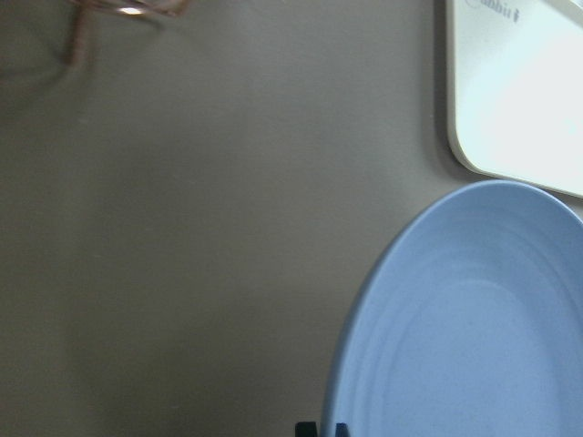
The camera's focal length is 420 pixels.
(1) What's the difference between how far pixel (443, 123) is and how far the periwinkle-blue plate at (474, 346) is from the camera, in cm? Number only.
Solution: 12.8
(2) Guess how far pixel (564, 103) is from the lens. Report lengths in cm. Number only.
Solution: 44.1
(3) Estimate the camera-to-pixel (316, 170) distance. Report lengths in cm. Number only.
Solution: 27.4
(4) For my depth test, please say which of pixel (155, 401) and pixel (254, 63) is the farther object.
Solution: pixel (254, 63)
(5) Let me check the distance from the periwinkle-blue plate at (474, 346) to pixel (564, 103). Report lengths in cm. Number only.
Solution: 35.2
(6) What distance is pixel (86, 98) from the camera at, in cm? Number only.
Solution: 20.8
